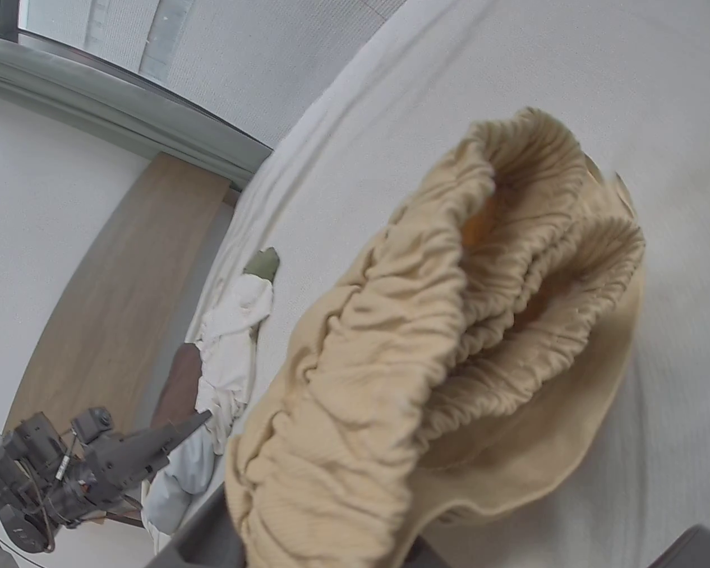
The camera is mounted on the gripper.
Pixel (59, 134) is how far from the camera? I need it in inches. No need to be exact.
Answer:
33 inches
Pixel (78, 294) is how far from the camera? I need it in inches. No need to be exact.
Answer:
28 inches
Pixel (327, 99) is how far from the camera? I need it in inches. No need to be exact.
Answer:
31 inches
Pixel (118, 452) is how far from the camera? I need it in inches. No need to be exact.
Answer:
6 inches
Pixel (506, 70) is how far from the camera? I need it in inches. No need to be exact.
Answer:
9 inches
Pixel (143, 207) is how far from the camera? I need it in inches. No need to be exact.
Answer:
39 inches
